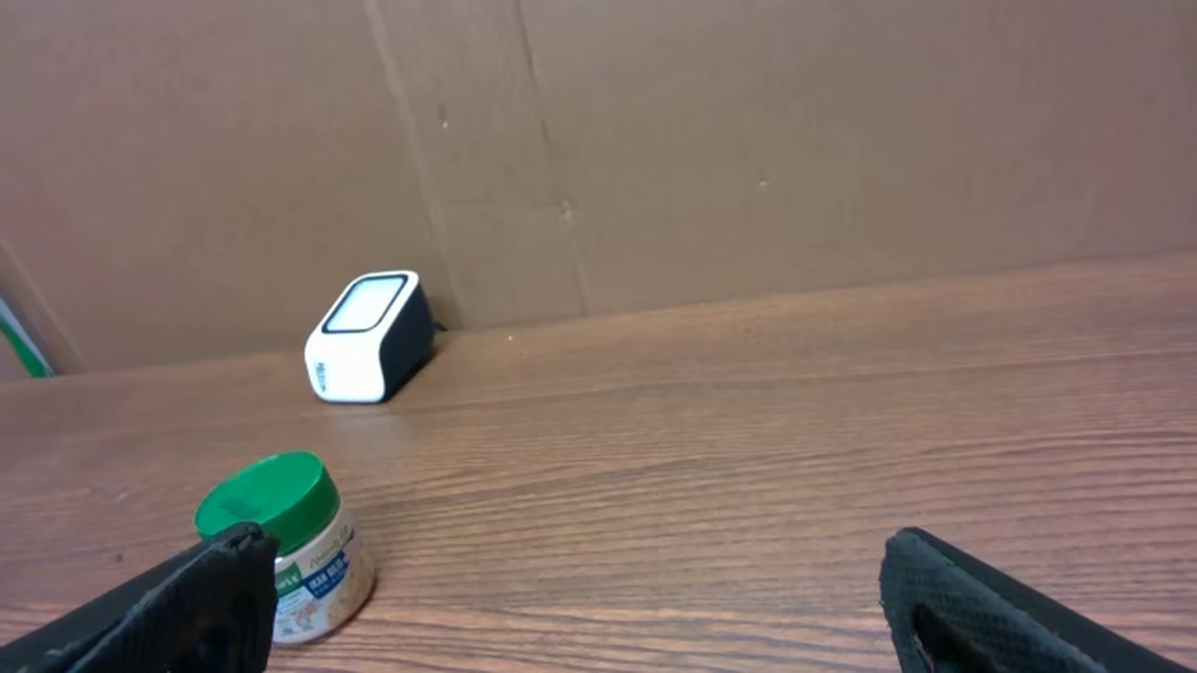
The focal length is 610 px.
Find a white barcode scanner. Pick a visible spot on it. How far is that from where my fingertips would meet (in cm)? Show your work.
Where the fingertips would meet: at (591, 556), depth ≈ 9.5 cm
White barcode scanner: at (367, 348), depth ≈ 55.2 cm
Forward = object depth - fingertip depth = 55.2 - 9.5 = 45.7 cm
Right of the fingertips ≈ -20.5 cm
Down from the fingertips ≈ -2.1 cm
Total distance = √(forward² + right² + down²) = √(45.7² + (-20.5)² + (-2.1)²) = 50.1 cm
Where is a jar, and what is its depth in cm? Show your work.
Pixel: (281, 494)
Edge pixels: (245, 470), (332, 626)
Size in pixels = √((332 - 245)² + (626 - 470)²) = 179 px
True size ≈ 9.9 cm
Distance from the camera = focal length × true size / size in pixels = 610 × 9.9 / 179 = 33.7 cm
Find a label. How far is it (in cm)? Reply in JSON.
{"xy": [322, 572], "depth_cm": 31.7}
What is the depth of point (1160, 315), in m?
0.45
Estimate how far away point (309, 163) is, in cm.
65.1
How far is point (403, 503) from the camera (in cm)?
42.5
